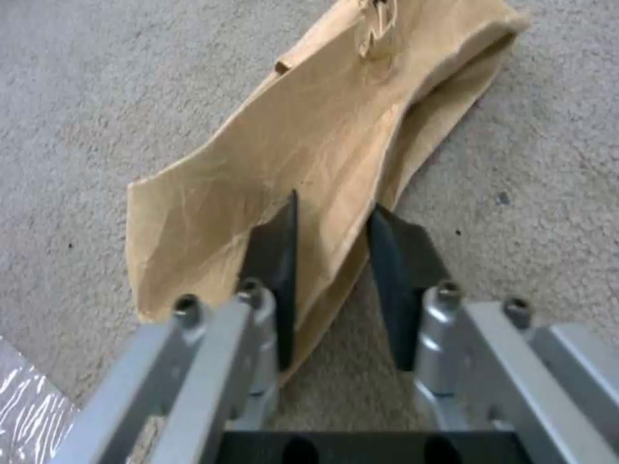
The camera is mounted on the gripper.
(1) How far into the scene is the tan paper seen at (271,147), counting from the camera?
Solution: 127mm
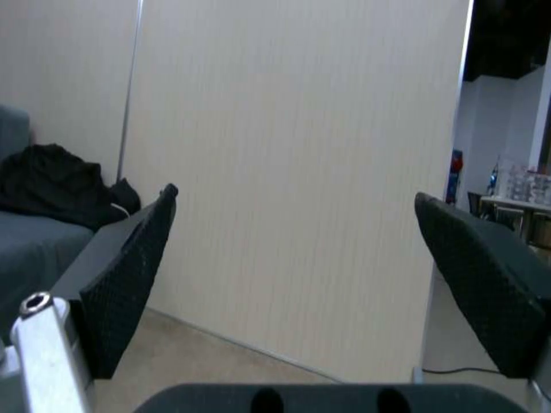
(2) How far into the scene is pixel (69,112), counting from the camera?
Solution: 1267mm
